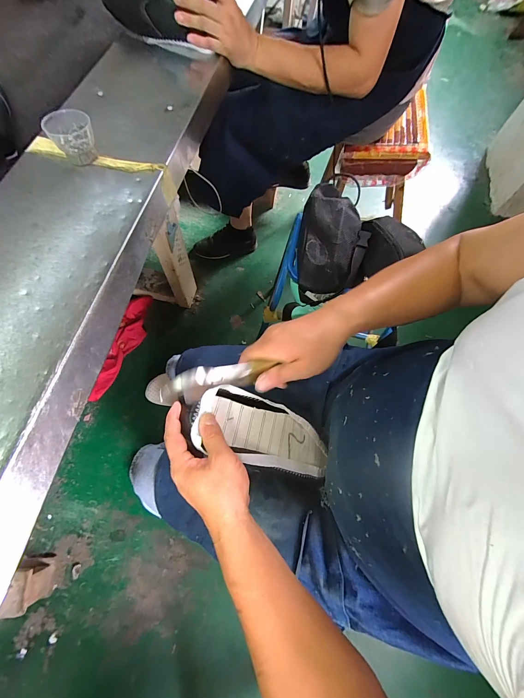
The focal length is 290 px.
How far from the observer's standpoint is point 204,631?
0.783 meters

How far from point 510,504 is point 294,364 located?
198 millimetres

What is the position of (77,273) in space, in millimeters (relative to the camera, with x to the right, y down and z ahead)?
(-248, -102, 386)

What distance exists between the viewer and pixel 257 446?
0.368m

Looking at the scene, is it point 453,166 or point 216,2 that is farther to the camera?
point 453,166

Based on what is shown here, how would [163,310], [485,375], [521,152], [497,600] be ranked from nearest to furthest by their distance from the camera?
[497,600]
[485,375]
[163,310]
[521,152]

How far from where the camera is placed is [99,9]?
0.672m

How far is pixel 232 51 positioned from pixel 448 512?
846 millimetres

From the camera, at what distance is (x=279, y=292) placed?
2.555 feet

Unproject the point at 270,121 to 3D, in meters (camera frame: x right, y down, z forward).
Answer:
(0.021, -0.595, 0.750)

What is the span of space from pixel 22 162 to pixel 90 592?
1.058 meters

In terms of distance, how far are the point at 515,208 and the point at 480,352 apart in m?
1.663

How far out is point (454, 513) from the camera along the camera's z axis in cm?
21.1

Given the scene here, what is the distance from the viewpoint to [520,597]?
16.3cm

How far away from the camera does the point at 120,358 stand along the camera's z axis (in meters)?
1.053

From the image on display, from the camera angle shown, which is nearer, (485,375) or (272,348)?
(485,375)

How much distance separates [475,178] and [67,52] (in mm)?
1858

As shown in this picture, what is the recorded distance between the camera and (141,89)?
55.8 centimetres

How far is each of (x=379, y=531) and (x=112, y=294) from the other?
0.426 meters

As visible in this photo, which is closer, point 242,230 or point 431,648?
point 431,648

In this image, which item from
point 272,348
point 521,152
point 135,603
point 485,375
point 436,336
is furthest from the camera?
point 521,152

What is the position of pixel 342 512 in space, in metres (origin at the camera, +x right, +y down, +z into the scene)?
(0.099, 0.200, 0.350)

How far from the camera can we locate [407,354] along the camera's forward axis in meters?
0.379
